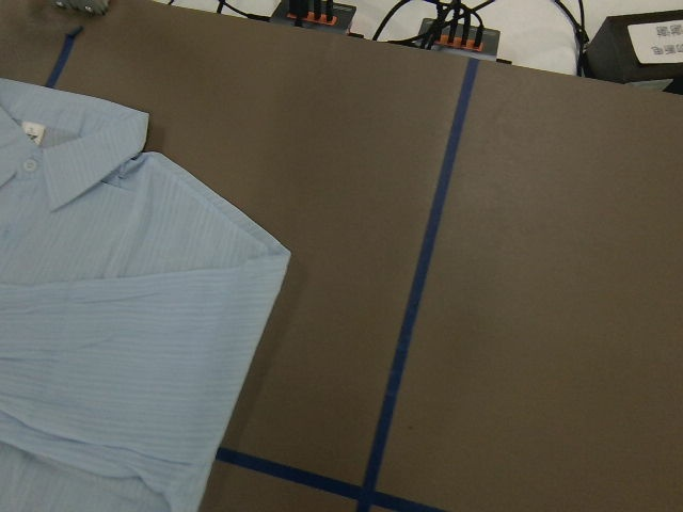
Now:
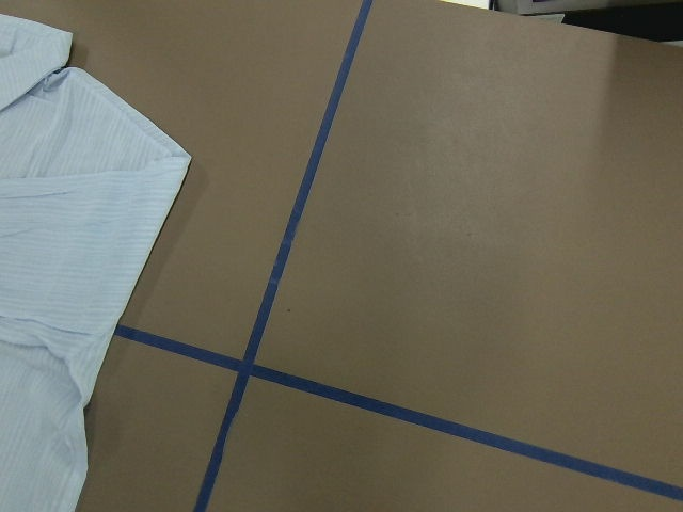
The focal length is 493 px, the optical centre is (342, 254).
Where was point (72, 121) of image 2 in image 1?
[152, 212]
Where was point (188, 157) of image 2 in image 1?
[288, 254]
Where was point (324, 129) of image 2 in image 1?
[432, 219]
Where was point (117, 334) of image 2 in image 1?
[218, 459]
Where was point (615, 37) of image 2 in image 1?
out of view
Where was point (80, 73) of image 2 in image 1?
[160, 158]
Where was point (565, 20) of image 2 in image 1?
[667, 87]
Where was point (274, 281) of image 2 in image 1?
[392, 394]
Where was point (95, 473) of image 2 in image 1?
out of view
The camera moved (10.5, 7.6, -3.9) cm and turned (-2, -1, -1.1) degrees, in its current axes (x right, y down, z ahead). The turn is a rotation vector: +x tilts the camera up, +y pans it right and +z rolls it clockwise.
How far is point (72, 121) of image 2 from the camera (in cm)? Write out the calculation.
Same point in image 1: (152, 212)
Lens distortion: small
Without the rotation = (152, 212) rotated by (2, 1, 1.1) degrees = (162, 191)
Parallax in x = 162 - 72 = 90 px
Pixels from centre = 162 - 342 = -180 px
Depth = (focal length · move right - pixels from centre · move ahead) / parallax = (493 · 10.5 - (-180) · (-3.9)) / 90 = (5176.5 - 702) / 90 = 4474.5 / 90 = 49.7 cm
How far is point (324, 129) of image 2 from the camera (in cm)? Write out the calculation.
Same point in image 1: (432, 219)
Lens distortion: small
Without the rotation = (432, 219) rotated by (2, 1, 1.1) degrees = (442, 203)
Parallax in x = 442 - 324 = 118 px
Pixels from centre = 442 - 342 = 100 px
Depth = (focal length · move right - pixels from centre · move ahead) / parallax = (493 · 10.5 - 100 · (-3.9)) / 118 = (5176.5 - (-390)) / 118 = 5566.5 / 118 = 47.2 cm
